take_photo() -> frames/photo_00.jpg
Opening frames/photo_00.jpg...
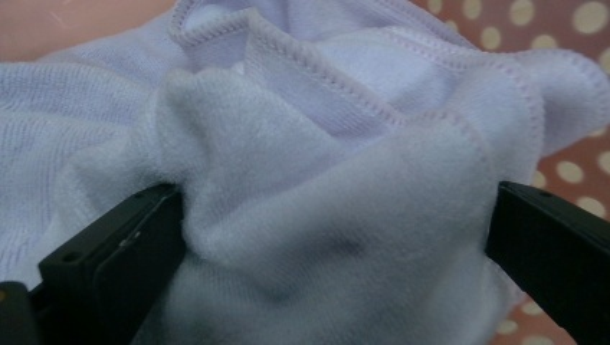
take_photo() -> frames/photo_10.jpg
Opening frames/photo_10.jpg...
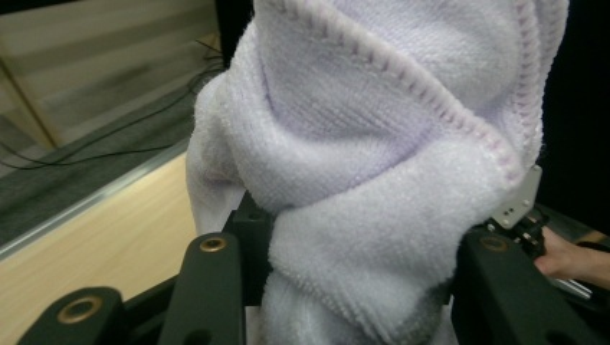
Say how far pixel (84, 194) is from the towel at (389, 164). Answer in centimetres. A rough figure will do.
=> Around 147 centimeters.
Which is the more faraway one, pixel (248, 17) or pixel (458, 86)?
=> Pixel (248, 17).
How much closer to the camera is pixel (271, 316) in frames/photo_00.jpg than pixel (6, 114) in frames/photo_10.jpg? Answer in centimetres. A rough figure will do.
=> 114 centimeters.
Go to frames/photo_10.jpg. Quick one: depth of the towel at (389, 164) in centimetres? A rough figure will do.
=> Around 7 centimeters.
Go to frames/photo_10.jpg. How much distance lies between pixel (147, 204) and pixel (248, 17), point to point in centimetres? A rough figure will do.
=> Around 110 centimeters.
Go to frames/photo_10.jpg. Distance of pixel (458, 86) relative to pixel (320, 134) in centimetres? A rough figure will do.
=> Around 3 centimeters.
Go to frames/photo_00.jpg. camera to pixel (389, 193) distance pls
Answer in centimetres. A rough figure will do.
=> Around 7 centimeters.
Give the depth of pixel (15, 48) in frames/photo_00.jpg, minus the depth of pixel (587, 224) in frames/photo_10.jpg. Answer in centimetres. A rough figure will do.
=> -121 centimeters.
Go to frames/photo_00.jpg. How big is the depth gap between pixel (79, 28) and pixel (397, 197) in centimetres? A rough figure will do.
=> Around 9 centimeters.
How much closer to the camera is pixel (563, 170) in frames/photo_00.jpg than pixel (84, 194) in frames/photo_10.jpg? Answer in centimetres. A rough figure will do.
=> 111 centimeters.
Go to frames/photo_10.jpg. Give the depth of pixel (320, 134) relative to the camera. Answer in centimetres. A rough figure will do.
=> Around 7 centimeters.
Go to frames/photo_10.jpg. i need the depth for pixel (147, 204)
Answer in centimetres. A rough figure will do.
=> Around 50 centimeters.
